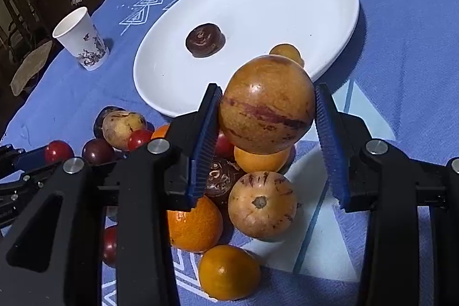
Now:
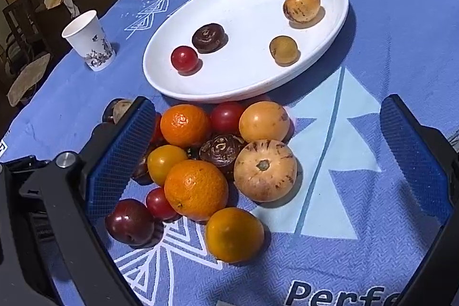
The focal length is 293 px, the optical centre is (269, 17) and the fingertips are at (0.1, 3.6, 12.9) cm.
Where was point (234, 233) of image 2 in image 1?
[228, 274]
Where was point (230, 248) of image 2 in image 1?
[224, 287]
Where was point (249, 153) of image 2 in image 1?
[245, 188]
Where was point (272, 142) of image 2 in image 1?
[269, 175]
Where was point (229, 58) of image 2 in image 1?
[227, 62]
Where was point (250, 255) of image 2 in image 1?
[246, 295]
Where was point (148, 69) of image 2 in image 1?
[139, 78]
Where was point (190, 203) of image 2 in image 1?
[181, 240]
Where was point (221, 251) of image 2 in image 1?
[215, 289]
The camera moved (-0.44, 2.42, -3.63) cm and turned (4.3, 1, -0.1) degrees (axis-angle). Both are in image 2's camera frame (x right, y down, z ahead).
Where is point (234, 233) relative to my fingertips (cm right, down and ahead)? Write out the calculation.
Match in image 1: (228, 274)
Lens distortion: too large to triangulate
Depth ≈ 13.9 cm
Right of the camera ≈ -2.1 cm
Down from the camera ≈ 12.8 cm
Offset = (right, down, depth) − fingertips = (-2.1, 12.8, 13.9) − (0.1, 3.6, 12.9) = (-2.2, 9.2, 1.0) cm
Between the fingers? no
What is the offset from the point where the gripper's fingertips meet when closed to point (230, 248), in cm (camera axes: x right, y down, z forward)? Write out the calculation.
Match in image 1: (224, 287)
Lens distortion: too large to triangulate
Depth ≈ 13.4 cm
Right of the camera ≈ -2.3 cm
Down from the camera ≈ 13.8 cm
Offset = (right, down, depth) − fingertips = (-2.3, 13.8, 13.4) − (0.1, 3.6, 12.9) = (-2.4, 10.2, 0.5) cm
Between the fingers? no
